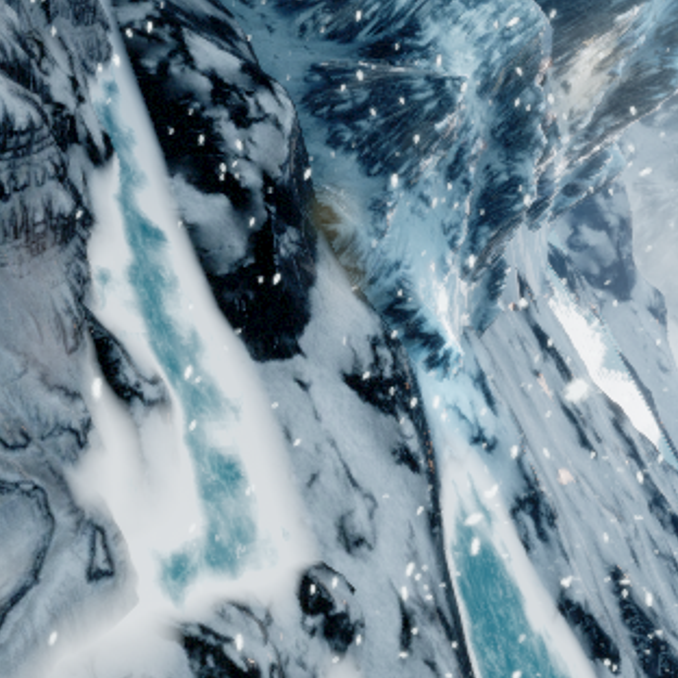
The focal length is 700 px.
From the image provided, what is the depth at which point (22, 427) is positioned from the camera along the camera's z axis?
5277 mm

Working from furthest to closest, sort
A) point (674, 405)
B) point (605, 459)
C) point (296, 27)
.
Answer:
point (674, 405)
point (605, 459)
point (296, 27)

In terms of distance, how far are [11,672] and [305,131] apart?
11.3 metres

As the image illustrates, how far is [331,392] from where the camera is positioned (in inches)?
403

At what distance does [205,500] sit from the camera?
7654mm

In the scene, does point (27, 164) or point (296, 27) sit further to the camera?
point (296, 27)

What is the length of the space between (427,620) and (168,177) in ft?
22.2

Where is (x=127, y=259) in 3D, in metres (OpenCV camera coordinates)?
(-2.56, -0.96, 7.98)

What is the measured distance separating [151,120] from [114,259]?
2915mm

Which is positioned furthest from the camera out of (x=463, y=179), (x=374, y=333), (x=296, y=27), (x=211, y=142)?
(x=463, y=179)

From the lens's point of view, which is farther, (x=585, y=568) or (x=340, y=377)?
(x=585, y=568)

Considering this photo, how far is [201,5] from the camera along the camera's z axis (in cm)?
1238

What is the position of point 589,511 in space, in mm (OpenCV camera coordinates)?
(6611, 4593, 21322)

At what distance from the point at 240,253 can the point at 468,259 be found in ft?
31.6

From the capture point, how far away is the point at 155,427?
23.0ft

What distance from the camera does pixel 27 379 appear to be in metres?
5.43

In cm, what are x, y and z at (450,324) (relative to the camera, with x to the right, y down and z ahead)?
(247, -43, 1720)

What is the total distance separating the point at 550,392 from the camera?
24356mm

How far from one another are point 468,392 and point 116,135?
10.4m

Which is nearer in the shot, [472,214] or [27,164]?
[27,164]

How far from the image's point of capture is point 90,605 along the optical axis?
214 inches

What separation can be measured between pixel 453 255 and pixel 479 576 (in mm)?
7184

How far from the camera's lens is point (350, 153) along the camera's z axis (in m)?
14.1
